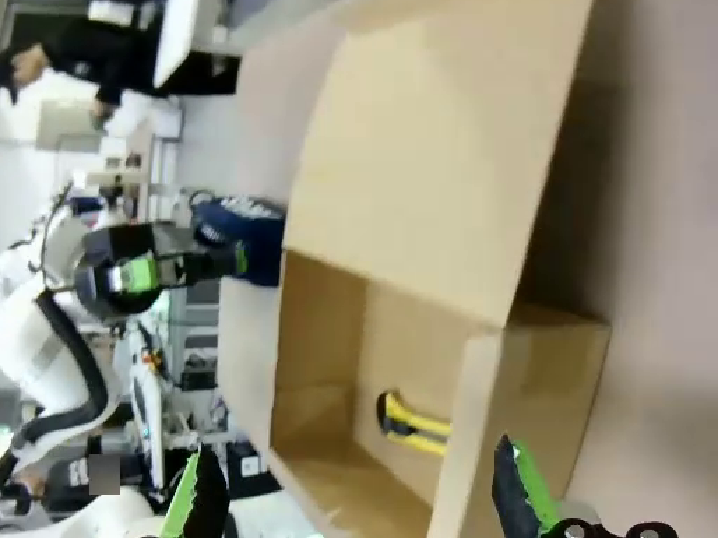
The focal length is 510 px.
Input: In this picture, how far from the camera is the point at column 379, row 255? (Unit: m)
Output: Somewhere near 0.283 m.
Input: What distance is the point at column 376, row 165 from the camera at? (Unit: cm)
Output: Roughly 29.9 cm.
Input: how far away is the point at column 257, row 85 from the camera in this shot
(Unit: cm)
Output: About 73.0 cm from the camera.
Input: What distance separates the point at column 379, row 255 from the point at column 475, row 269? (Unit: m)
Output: Roughly 0.075 m.
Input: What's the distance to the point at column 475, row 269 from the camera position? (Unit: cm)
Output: The point at column 475, row 269 sits about 21.9 cm away.
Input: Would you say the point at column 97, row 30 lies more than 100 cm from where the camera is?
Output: Yes.
